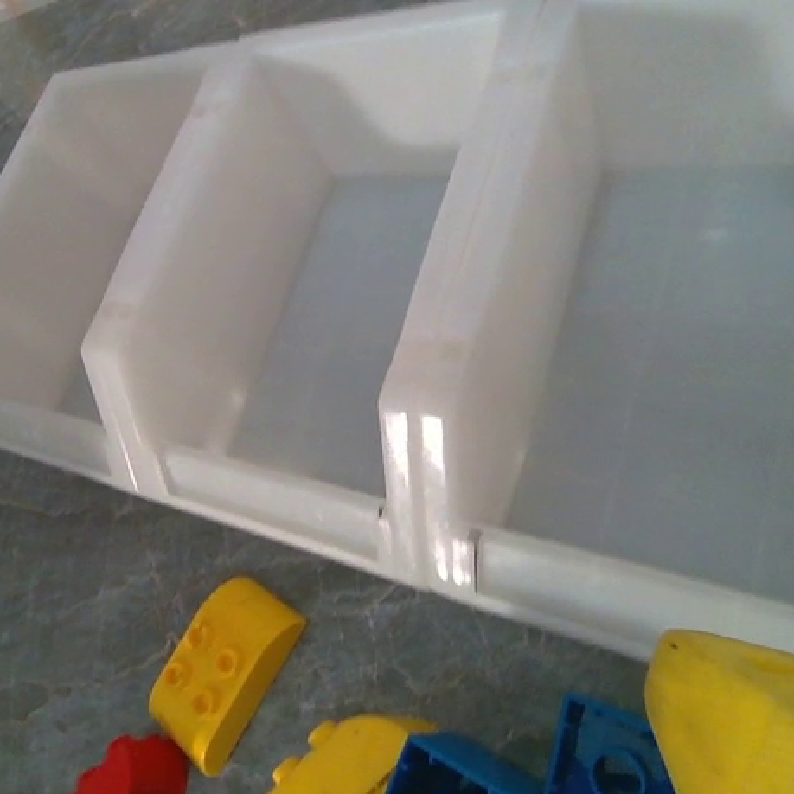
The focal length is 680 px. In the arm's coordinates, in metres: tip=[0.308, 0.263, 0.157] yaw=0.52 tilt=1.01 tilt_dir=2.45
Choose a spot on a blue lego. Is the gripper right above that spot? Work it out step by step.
Blue lego: at (450, 786)
Where the gripper would land: (532, 705)
Error right in the picture ≈ -0.016 m
Error up in the picture ≈ -0.021 m
Picture right, in the arm's axes = (cos(yaw), sin(yaw)) = (cos(0.52), sin(0.52)) = (0.868, 0.497)
Picture up, in the arm's axes = (-sin(yaw), cos(yaw)) = (-0.497, 0.868)
Move = error right * picture right + error up * picture up = -0.016 * (0.868, 0.497) + (-0.021) * (-0.497, 0.868) = (-0.003, -0.026) m
Target = tip + move = (0.308, 0.263) + (-0.003, -0.026) = (0.305, 0.237) m
Distance to move = sqrt((-0.003)^2 + (-0.026)^2) = 0.026 m
Lined up (within 0.02 m)? 0.026 >= 0.02, so no
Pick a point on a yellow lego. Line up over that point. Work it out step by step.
Yellow lego: at (243, 632)
Where the gripper would land: (532, 705)
Error right in the picture ≈ -0.092 m
Error up in the picture ≈ 0.024 m
Picture right, in the arm's axes = (cos(yaw), sin(yaw)) = (cos(0.52), sin(0.52)) = (0.868, 0.497)
Picture up, in the arm's axes = (-sin(yaw), cos(yaw)) = (-0.497, 0.868)
Move = error right * picture right + error up * picture up = -0.092 * (0.868, 0.497) + 0.024 * (-0.497, 0.868) = (-0.092, -0.025) m
Target = tip + move = (0.308, 0.263) + (-0.092, -0.025) = (0.216, 0.238) m
Distance to move = sqrt((-0.092)^2 + (-0.025)^2) = 0.095 m
Already lined up (within 0.02 m)? 0.095 >= 0.02, so no
